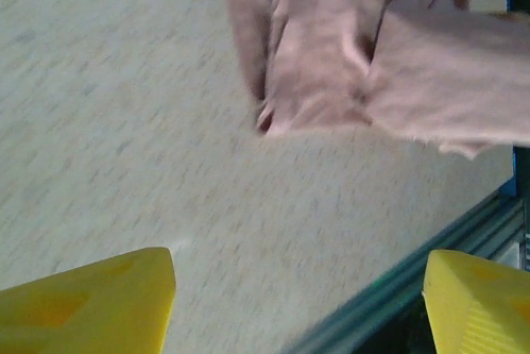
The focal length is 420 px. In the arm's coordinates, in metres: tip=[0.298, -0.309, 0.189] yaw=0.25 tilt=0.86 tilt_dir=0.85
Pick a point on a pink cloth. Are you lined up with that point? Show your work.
Pink cloth: pixel (358, 33)
Going straight down, the gripper lands at: (78, 175)
Error right in the picture ~ 0.197 m
Error up in the picture ~ 0.093 m
Picture right, in the arm's axes = (cos(yaw), sin(yaw)) = (cos(0.25), sin(0.25)) = (0.969, 0.247)
Picture up, in the arm's axes = (-sin(yaw), cos(yaw)) = (-0.247, 0.969)
Move = error right * picture right + error up * picture up = 0.197 * (0.969, 0.247) + 0.093 * (-0.247, 0.969) = (0.168, 0.139) m
Target = tip + move = (0.298, -0.309) + (0.168, 0.139) = (0.466, -0.170) m
Distance to move = sqrt(0.168**2 + 0.139**2) = 0.218 m
Lined up (within 0.02 m)? 0.218 >= 0.02, so no
